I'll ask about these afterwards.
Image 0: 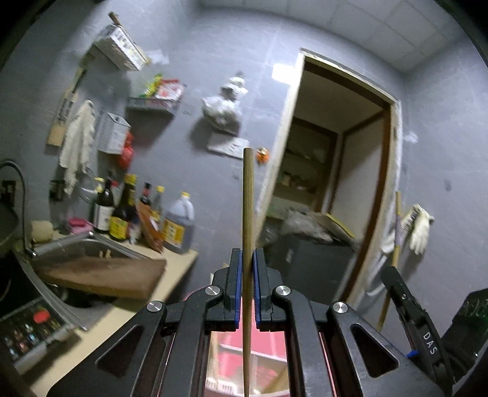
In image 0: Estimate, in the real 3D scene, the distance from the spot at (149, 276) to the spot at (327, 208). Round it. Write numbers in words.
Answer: one hundred ninety-nine centimetres
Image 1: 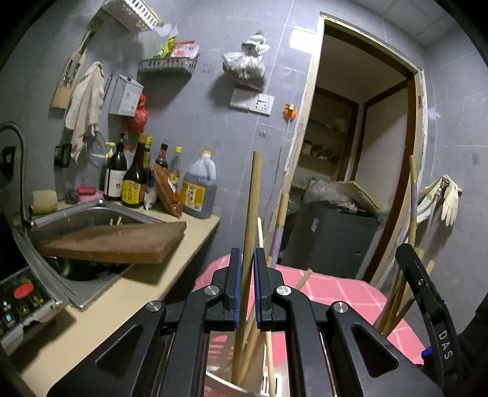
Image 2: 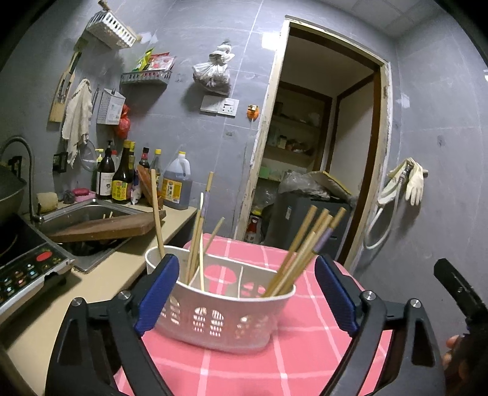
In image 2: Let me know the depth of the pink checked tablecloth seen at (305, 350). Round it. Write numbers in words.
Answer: twenty-three centimetres
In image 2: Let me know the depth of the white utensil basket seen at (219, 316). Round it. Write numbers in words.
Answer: nineteen centimetres
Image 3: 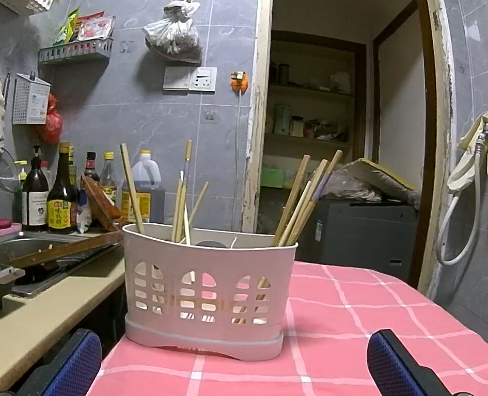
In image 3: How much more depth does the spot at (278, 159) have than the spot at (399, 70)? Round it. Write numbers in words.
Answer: sixty-two centimetres
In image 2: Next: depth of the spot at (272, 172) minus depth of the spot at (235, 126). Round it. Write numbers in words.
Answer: one hundred thirty-two centimetres
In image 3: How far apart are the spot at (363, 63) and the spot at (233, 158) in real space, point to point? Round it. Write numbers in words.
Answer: one hundred seventy-five centimetres
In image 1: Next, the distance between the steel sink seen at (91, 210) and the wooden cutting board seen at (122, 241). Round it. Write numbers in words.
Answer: thirty-four centimetres
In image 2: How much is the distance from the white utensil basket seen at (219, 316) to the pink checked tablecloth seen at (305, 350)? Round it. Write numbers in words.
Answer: seventeen centimetres
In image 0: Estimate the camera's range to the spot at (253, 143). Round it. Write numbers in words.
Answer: eighty-one centimetres
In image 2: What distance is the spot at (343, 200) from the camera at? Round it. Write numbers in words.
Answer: one hundred thirty-five centimetres
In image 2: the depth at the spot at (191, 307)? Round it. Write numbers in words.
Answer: eighteen centimetres
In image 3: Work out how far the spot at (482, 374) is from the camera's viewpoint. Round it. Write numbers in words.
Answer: twenty-five centimetres
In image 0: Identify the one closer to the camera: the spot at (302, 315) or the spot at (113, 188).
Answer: the spot at (302, 315)
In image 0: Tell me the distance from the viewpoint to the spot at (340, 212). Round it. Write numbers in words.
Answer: one hundred seventy centimetres
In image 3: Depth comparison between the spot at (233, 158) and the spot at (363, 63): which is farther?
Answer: the spot at (363, 63)
